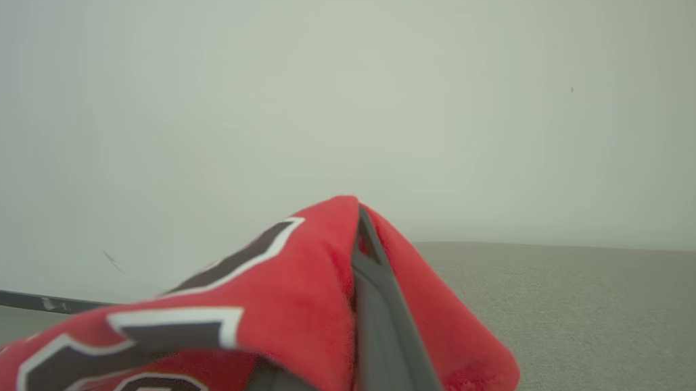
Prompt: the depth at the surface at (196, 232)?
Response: 65.2 cm, roughly.

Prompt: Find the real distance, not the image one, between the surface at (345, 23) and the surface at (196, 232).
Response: Roughly 47.2 cm.

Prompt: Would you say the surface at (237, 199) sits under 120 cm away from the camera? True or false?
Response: true

